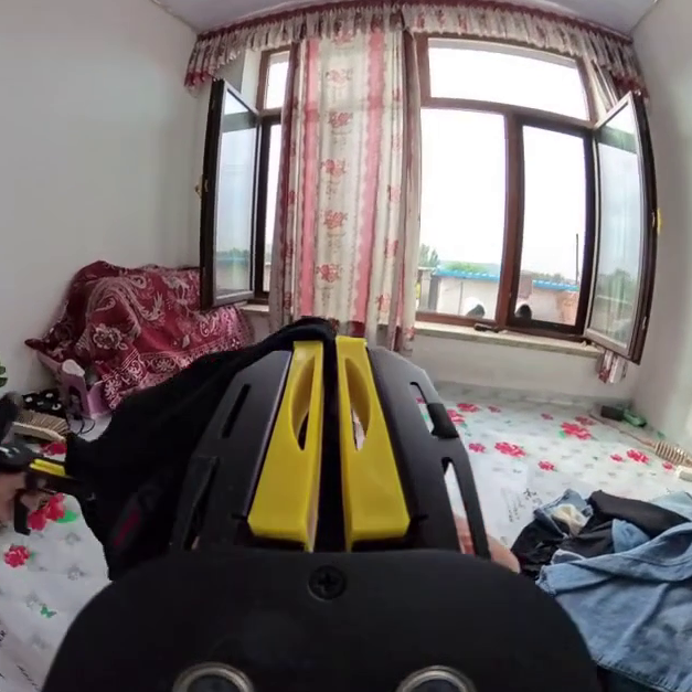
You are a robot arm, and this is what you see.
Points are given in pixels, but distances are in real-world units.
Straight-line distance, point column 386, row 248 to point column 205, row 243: 4.2 feet.
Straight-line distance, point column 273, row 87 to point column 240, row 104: 1.7 feet.
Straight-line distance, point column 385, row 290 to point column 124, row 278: 5.8 feet.
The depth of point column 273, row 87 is 7.4 feet.
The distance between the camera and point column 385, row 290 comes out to 7.4 feet.
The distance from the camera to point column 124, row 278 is 4.9 feet.
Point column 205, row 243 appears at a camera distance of 6.2 feet.
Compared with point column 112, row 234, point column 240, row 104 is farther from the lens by 1.2 feet.
